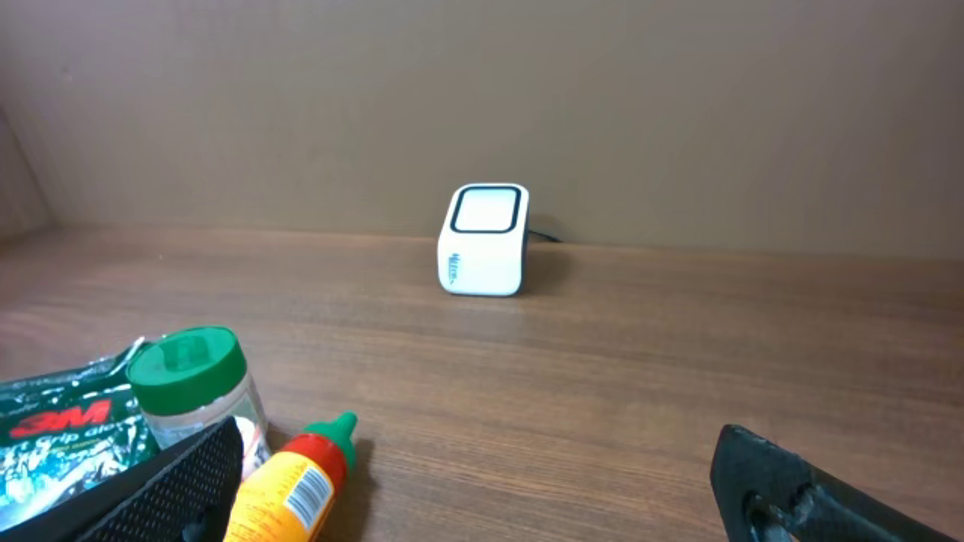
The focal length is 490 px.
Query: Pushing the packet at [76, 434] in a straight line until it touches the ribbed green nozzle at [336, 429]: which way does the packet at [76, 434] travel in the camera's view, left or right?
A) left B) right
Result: B
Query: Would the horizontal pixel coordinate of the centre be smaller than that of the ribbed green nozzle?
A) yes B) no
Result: B
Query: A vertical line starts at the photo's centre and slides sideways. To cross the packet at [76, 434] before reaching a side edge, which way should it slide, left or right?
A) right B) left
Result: B
